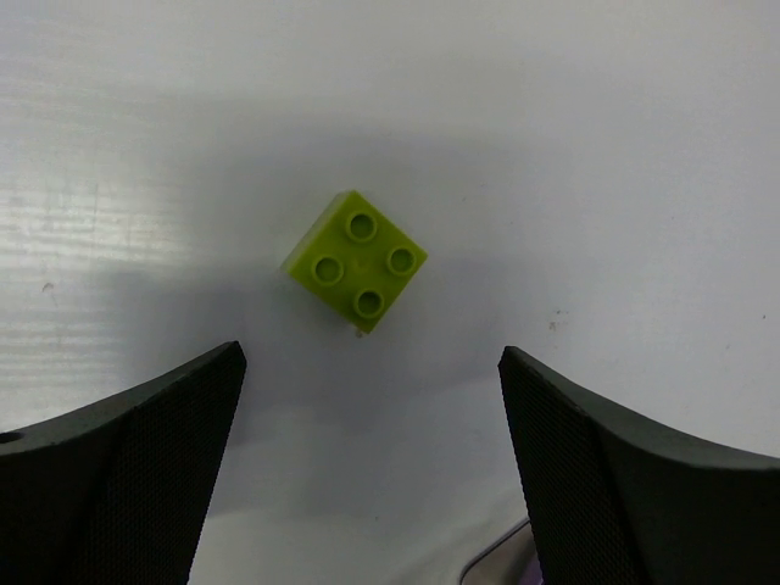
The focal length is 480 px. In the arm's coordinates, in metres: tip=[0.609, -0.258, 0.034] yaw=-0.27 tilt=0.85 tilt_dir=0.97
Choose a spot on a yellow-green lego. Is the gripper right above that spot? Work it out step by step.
Yellow-green lego: pixel (356, 261)
Spot straight below the gripper: (357, 344)
Error right in the image ≈ -0.006 m
Error up in the image ≈ 0.028 m
Image right, in the arm's axes = (cos(yaw), sin(yaw)) = (cos(-0.27), sin(-0.27)) = (0.964, -0.267)
Image up, in the arm's axes = (-sin(yaw), cos(yaw)) = (0.267, 0.964)
Move = error right * image right + error up * image up = -0.006 * (0.964, -0.267) + 0.028 * (0.267, 0.964) = (0.002, 0.029) m
New position = tip + move = (0.609, -0.258) + (0.002, 0.029) = (0.611, -0.229) m
Length of the move = sqrt(0.002^2 + 0.029^2) = 0.029 m
Lined up (within 0.02 m)? 0.029 >= 0.02, so no
